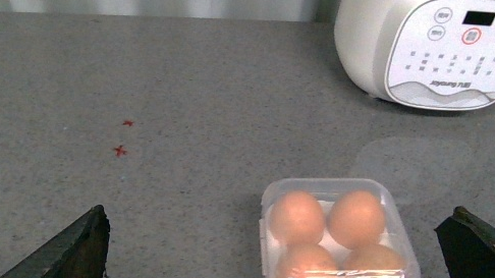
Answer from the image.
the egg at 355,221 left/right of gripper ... right
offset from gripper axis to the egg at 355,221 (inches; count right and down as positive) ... 3.1, 5.2
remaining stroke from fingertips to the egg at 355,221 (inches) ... 5.9
